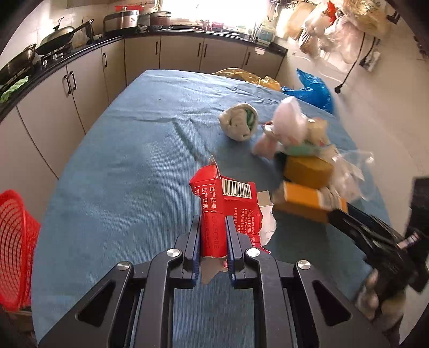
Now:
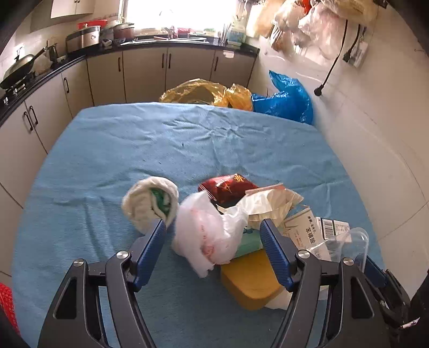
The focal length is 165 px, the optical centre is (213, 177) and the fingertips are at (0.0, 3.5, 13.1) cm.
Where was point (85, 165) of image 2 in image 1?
[166, 100]
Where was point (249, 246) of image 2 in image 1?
[305, 148]
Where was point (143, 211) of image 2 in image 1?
[240, 119]
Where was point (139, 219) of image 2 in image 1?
[236, 125]
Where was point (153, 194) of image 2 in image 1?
[246, 112]
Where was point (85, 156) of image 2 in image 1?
[164, 96]
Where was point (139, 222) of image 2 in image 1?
[235, 127]
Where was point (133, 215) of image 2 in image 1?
[230, 123]
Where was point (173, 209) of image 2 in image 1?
[254, 126]
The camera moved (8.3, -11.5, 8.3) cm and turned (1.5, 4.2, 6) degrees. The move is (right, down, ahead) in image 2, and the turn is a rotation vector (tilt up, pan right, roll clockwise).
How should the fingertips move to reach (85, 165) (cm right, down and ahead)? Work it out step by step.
In image 1: (166, 100)
Lens distortion: too large to triangulate
Depth ≈ 21.2 cm
Right of the camera ≈ -21.3 cm
Down from the camera ≈ -2.0 cm
From the fingertips = (right, down, depth) - fingertips = (-21.3, -2.0, 21.2) - (0.0, 3.5, 13.1) = (-21.3, -5.5, 8.1) cm
Is that point where the fingertips would close? no
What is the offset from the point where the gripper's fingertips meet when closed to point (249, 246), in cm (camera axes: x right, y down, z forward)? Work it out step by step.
In image 1: (305, 148)
Lens distortion: too large to triangulate
Depth ≈ 14.3 cm
Right of the camera ≈ 3.4 cm
Down from the camera ≈ 6.5 cm
From the fingertips = (right, down, depth) - fingertips = (3.4, 6.5, 14.3) - (0.0, 3.5, 13.1) = (3.4, 3.0, 1.2) cm
Is that point where the fingertips would close? no
